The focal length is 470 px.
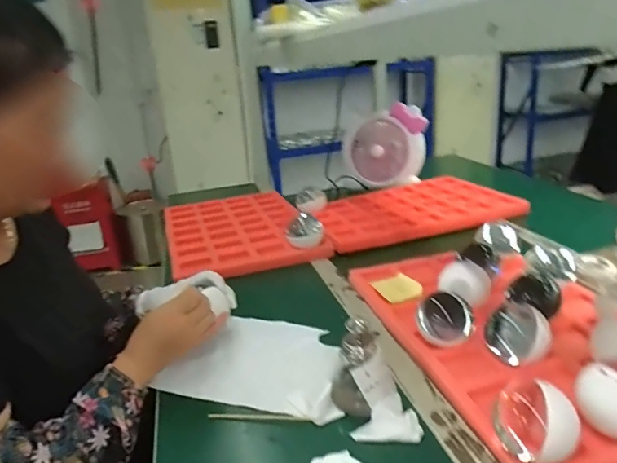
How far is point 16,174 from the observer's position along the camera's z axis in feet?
2.057

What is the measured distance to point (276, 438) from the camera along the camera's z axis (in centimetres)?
53.2

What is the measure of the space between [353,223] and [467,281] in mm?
396

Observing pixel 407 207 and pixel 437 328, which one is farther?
pixel 407 207

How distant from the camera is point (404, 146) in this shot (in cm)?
140.4

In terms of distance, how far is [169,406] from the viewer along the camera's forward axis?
578mm

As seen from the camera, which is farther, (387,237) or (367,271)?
(387,237)

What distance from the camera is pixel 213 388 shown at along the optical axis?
676 mm

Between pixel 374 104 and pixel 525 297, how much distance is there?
44.90 inches

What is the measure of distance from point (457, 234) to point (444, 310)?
1.438ft

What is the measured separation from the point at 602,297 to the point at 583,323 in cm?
5.9

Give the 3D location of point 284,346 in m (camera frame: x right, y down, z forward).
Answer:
(-0.036, 0.171, 0.704)

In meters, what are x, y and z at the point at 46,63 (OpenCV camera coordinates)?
(-0.260, -0.166, 0.467)

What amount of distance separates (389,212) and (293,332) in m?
0.522

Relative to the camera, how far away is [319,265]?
956mm

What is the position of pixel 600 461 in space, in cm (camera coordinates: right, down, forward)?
(28.2, 22.2, 45.6)

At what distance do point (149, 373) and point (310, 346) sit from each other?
232mm

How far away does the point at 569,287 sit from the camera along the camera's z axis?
2.523 feet

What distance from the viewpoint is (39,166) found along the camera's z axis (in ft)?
2.086

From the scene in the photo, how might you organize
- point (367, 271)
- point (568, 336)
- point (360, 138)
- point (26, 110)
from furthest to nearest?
1. point (360, 138)
2. point (367, 271)
3. point (568, 336)
4. point (26, 110)

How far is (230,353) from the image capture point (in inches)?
27.06

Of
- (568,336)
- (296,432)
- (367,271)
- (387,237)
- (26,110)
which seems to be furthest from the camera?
(387,237)

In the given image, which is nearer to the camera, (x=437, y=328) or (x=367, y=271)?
(x=437, y=328)
